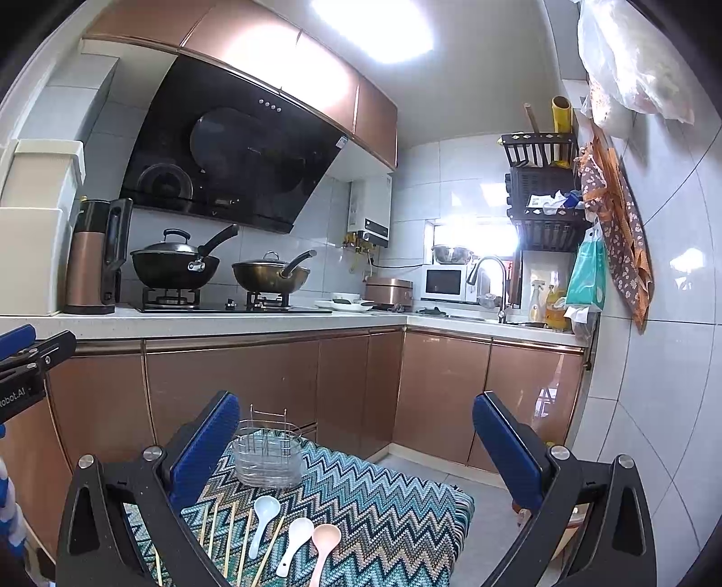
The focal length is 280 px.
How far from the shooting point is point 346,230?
184.0 centimetres

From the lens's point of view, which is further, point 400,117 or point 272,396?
point 400,117

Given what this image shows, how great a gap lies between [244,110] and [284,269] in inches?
25.83

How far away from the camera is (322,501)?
1.569 ft

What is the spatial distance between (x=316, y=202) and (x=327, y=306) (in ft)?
2.308

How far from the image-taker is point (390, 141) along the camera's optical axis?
1.435m

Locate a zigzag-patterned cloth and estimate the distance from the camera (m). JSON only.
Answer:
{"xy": [384, 506], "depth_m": 0.472}

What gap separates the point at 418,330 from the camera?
1.375 m

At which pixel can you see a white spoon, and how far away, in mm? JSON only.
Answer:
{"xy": [264, 515], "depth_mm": 397}

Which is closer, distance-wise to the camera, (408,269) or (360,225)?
(360,225)

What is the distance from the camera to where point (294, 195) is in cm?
123.3

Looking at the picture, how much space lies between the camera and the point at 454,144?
1764 millimetres

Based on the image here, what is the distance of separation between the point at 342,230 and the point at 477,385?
1282 millimetres

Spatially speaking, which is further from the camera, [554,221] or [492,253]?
[492,253]

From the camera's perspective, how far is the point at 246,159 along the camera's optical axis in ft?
2.957

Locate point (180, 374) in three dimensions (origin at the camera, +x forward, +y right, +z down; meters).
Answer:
(0.557, -0.420, 0.144)

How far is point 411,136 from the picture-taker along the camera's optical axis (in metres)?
1.842

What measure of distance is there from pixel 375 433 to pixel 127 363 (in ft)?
3.809

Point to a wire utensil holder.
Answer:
(267, 456)

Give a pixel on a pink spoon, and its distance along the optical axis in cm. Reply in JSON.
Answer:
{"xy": [325, 542], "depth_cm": 34.7}

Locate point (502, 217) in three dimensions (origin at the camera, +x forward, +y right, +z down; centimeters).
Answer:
(160.0, 98.0, -64.5)
